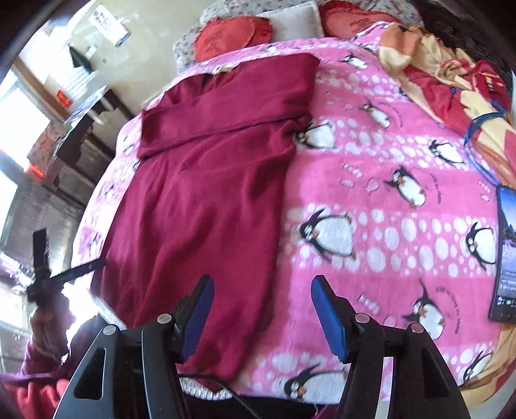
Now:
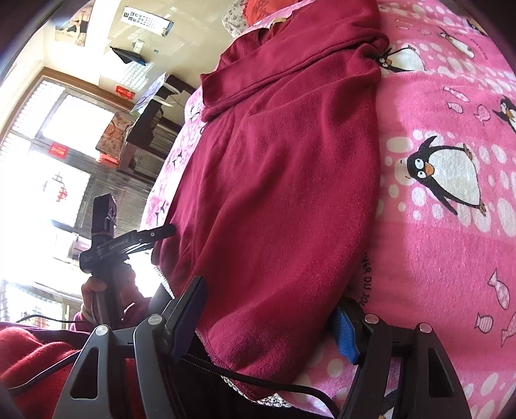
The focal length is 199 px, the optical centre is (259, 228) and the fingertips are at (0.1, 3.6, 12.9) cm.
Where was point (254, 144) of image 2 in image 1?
[186, 201]
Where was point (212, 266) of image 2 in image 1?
[158, 301]
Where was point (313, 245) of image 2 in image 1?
[234, 289]
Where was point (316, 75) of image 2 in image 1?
[244, 145]
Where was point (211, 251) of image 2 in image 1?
[155, 289]
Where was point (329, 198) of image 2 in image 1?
[244, 254]
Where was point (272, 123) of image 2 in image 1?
[203, 185]
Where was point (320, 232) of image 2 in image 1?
[238, 278]
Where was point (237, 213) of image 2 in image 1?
[174, 260]
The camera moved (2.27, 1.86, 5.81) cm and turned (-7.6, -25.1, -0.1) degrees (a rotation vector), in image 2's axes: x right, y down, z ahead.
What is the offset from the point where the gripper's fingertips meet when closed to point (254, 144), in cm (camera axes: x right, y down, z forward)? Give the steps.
Match in image 1: (186, 201)
Lens distortion: too large to triangulate
Depth by eye ≈ 19.6 cm
Right of the camera ≈ -0.5 cm
Down from the camera ≈ -8.8 cm
Offset = (right, down, depth) - fingertips = (-0.5, -8.8, 19.6) - (0.1, 3.6, 12.9) = (-0.6, -12.4, 6.7) cm
Would the fingertips close on that exact spot? no
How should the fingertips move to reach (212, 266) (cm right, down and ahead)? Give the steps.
Match in image 1: (158, 301)
Lens distortion: too large to triangulate
Depth by eye ≈ 17.5 cm
Right of the camera ≈ -4.3 cm
Down from the camera ≈ 3.4 cm
Offset = (right, down, depth) - fingertips = (-4.3, 3.4, 17.5) - (0.1, 3.6, 12.9) = (-4.4, -0.2, 4.6) cm
Would the fingertips close on that exact spot? no
